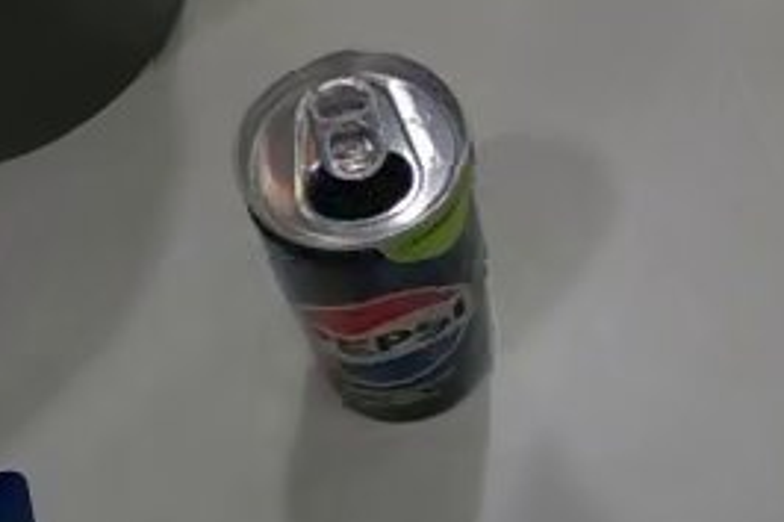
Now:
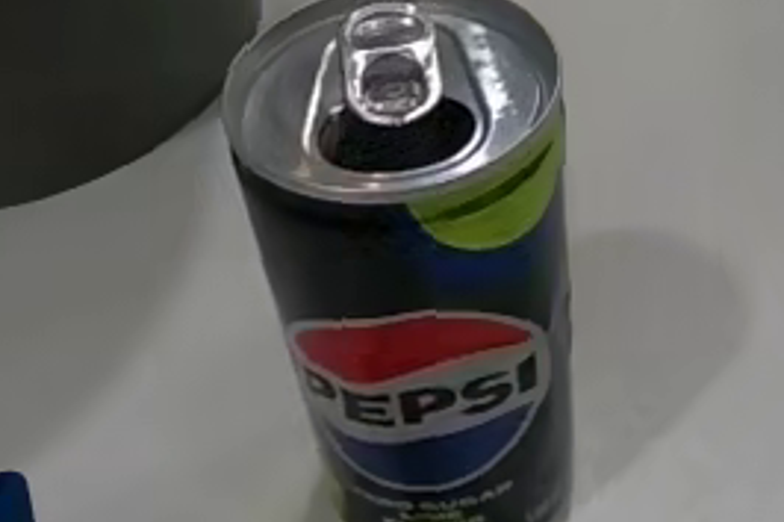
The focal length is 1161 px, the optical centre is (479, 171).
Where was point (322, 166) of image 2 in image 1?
[310, 217]
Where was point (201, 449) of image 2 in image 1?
[218, 352]
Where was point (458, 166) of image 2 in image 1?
[406, 211]
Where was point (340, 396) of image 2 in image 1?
[334, 340]
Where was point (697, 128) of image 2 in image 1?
[566, 40]
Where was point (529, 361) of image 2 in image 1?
[459, 301]
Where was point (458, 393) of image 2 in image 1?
[414, 331]
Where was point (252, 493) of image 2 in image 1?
[262, 382]
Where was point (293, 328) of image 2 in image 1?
[297, 306]
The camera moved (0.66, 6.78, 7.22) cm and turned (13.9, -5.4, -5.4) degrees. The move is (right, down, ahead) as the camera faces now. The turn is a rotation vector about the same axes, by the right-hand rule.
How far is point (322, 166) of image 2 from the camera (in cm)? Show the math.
Match in image 1: (310, 217)
Lens distortion: small
Without the rotation = (310, 217) rotated by (-13.9, 5.4, 5.4) degrees = (399, 494)
Disparity in y = 494 − 166 = 328 px
Pixels from centre = 494 − 171 = 323 px
Depth = (focal length × move down − pixels from centre × move ahead) / disparity = (1161 × 6.78 − 323 × 7.22) / 328 = (7871.58 − 2332.06) / 328 = 5539.52 / 328 = 16.9 cm
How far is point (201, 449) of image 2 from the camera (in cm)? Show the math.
Match in image 1: (218, 352)
Lens distortion: small
Without the rotation = (218, 352) rotated by (-13.9, 5.4, 5.4) degrees = (287, 629)
Disparity in y = 629 − 449 = 180 px
Pixels from centre = 629 − 171 = 458 px
Depth = (focal length × move down − pixels from centre × move ahead) / disparity = (1161 × 6.78 − 458 × 7.22) / 180 = (7871.58 − 3306.76) / 180 = 4564.82 / 180 = 25.4 cm
